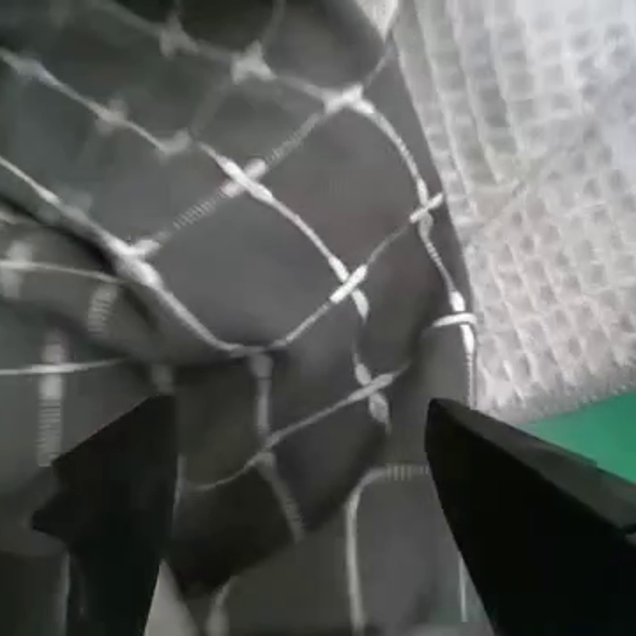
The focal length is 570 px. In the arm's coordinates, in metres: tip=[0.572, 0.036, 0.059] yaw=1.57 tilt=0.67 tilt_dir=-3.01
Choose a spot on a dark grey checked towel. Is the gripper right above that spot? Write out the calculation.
Dark grey checked towel: at (193, 265)
Spot straight below the gripper: (309, 429)
Gap right in the picture ≈ -0.022 m
Gap up in the picture ≈ 0.031 m
Picture right, in the arm's axes = (cos(yaw), sin(yaw)) = (cos(1.57), sin(1.57)) = (0.001, 1.000)
Picture up, in the arm's axes = (-sin(yaw), cos(yaw)) = (-1.000, 0.001)
Move = gap right × picture right + gap up × picture up = -0.022 × (0.001, 1.000) + 0.031 × (-1.000, 0.001) = (-0.031, -0.022) m
Goal = tip + move = (0.572, 0.036) + (-0.031, -0.022) = (0.541, 0.014) m
Distance to move = √((-0.031)² + (-0.022)²) = 0.038 m
Lined up (within 0.02 m)? 0.038 ≥ 0.02, so no
